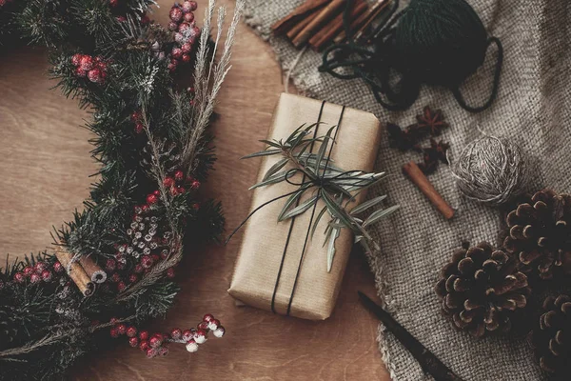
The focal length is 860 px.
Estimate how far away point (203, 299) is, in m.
0.822
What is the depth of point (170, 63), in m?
0.786
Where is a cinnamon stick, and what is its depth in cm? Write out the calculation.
Position in the image: (427, 189)
Edges: (406, 164), (451, 217)
Span in the image = √((451 − 406)² + (217 − 164)²) = 70 px
Physical span ≈ 6.6 cm
Depth = focal length × physical span / span in the image = 860 × 6.6 / 70 = 81.1 cm
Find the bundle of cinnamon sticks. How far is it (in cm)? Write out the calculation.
Position in the image: (82, 271)
Edges: (57, 250), (95, 283)
Span in the image = √((95 − 57)² + (283 − 250)²) = 50 px
Physical span ≈ 4.3 cm
Depth = focal length × physical span / span in the image = 860 × 4.3 / 50 = 74.0 cm
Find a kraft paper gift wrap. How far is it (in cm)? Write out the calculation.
Position in the image: (276, 232)
Edges: (276, 310), (333, 105)
Span in the image = √((333 − 276)² + (310 − 105)²) = 213 px
Physical span ≈ 19.3 cm
Depth = focal length × physical span / span in the image = 860 × 19.3 / 213 = 77.9 cm
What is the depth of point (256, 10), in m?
0.845
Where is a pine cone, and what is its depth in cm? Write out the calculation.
Position in the image: (482, 290)
Edges: (461, 249), (503, 330)
Span in the image = √((503 − 461)² + (330 − 249)²) = 91 px
Physical span ≈ 8.3 cm
Depth = focal length × physical span / span in the image = 860 × 8.3 / 91 = 78.4 cm
